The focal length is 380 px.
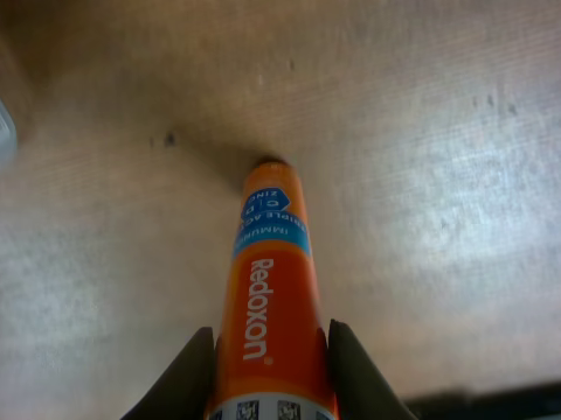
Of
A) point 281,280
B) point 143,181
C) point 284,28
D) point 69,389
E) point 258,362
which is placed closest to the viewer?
point 258,362

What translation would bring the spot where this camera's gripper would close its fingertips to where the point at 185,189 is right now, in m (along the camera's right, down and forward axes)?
(-0.040, -0.044, 0.087)

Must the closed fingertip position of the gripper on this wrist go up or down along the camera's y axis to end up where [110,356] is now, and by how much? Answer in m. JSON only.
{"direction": "down", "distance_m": 0.060}

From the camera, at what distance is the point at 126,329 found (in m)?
0.226

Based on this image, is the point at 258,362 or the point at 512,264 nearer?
the point at 258,362

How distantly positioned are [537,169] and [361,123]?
0.091 metres

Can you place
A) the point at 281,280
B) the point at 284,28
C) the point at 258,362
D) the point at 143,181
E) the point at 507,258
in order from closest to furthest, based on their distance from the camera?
the point at 258,362 → the point at 281,280 → the point at 284,28 → the point at 143,181 → the point at 507,258

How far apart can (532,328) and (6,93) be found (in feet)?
1.029

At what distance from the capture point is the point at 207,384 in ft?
0.245

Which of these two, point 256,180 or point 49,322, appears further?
point 49,322

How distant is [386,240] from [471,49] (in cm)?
9.6

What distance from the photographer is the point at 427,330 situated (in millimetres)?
240

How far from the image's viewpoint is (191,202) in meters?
0.186

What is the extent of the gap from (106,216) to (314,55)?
0.126 meters

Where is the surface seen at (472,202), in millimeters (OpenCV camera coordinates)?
(96, -4, 196)

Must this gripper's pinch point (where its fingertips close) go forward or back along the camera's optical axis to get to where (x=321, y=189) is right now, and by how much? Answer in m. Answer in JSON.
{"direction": "forward", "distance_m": 0.092}

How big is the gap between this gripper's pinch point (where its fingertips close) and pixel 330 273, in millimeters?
123

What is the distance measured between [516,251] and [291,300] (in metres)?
0.174

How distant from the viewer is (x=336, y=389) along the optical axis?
7.4 cm

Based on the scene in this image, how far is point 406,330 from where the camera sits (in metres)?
0.239

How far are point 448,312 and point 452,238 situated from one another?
54 mm

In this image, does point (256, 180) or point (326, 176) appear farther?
point (326, 176)

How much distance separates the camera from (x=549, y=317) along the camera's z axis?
0.240 m

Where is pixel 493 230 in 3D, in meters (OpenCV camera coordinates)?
(0.111, 0.011, 0.205)

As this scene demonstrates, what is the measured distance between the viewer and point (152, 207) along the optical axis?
18.6cm

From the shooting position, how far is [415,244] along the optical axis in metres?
0.206

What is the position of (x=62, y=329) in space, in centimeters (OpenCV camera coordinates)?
(-13.4, 7.4, 22.3)
